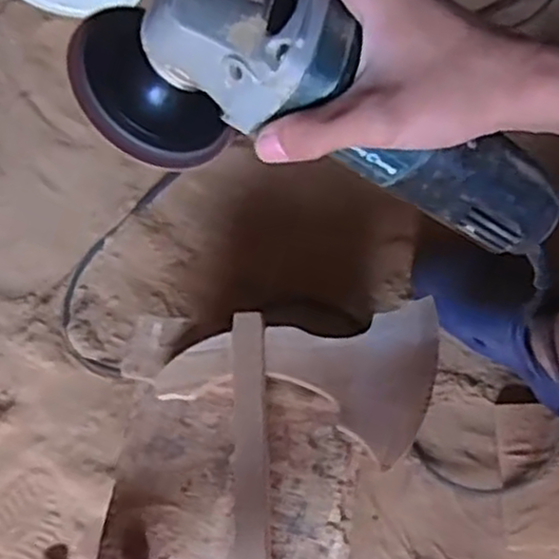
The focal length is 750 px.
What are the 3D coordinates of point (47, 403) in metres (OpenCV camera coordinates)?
(-0.259, 0.141, 0.853)

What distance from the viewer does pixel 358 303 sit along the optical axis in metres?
0.857

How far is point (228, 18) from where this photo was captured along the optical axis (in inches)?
14.22

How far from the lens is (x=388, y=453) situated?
609mm

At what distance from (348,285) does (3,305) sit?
15.91 inches

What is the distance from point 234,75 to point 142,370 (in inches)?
14.45

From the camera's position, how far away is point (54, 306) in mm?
897

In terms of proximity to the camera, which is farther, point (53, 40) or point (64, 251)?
point (53, 40)

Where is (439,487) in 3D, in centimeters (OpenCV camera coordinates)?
(17.1, 22.3, 77.6)

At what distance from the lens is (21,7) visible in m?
1.023

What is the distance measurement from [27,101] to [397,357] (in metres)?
0.599

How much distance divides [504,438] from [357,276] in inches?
9.70

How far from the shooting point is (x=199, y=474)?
0.647 metres

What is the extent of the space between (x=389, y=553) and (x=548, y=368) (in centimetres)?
25.0

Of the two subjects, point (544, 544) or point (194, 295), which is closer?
point (544, 544)

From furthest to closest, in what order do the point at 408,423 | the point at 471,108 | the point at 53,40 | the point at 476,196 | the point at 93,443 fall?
the point at 53,40 > the point at 93,443 > the point at 408,423 > the point at 476,196 > the point at 471,108

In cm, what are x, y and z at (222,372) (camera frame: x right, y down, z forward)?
(-4.9, 8.1, 64.4)

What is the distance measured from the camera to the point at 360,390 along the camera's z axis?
635 mm

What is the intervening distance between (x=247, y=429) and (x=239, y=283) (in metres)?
0.278

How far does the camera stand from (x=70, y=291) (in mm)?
900

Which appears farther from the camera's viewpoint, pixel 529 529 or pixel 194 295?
pixel 194 295

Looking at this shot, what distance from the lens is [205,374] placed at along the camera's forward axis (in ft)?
2.105

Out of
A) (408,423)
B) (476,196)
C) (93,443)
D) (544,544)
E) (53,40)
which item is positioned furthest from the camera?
(53,40)
